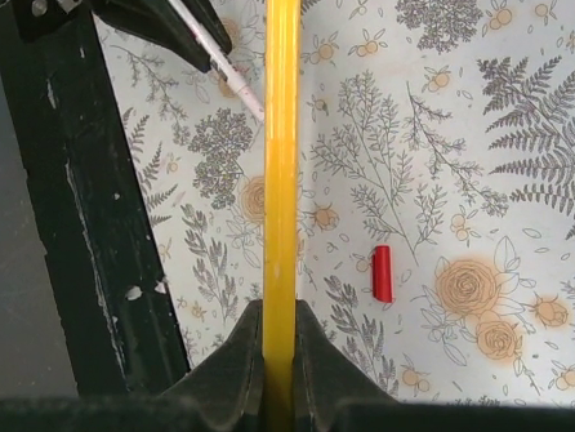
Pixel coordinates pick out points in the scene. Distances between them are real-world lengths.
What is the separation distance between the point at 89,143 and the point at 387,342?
327 mm

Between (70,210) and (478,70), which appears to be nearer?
(478,70)

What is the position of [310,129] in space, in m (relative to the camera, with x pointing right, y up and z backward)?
(0.018, 0.068, -0.410)

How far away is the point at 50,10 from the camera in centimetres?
51.1

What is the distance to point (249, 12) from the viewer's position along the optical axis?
43.8cm

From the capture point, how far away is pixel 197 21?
0.280 metres

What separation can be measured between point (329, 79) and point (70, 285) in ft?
0.993

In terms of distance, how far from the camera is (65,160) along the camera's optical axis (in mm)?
490

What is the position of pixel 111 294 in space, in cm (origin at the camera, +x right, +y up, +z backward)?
(-16.1, -7.2, -45.8)

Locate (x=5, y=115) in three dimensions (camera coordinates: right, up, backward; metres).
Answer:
(-0.289, 0.103, -0.522)

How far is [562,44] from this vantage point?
354mm

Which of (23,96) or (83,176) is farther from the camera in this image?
(23,96)

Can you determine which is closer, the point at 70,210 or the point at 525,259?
the point at 525,259

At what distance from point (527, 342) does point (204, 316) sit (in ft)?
0.819

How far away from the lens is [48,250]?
0.487 meters

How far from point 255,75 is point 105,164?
0.165 metres

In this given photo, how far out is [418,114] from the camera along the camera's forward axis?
38.2 centimetres

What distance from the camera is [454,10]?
0.381 metres

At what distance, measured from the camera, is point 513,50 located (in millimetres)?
365

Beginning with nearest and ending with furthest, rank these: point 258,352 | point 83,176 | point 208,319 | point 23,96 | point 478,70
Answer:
1. point 258,352
2. point 478,70
3. point 208,319
4. point 83,176
5. point 23,96

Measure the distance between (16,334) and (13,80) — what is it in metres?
0.258

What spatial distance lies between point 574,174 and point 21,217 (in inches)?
19.20

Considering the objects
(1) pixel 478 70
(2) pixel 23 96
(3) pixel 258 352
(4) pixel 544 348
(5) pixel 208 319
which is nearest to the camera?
(3) pixel 258 352
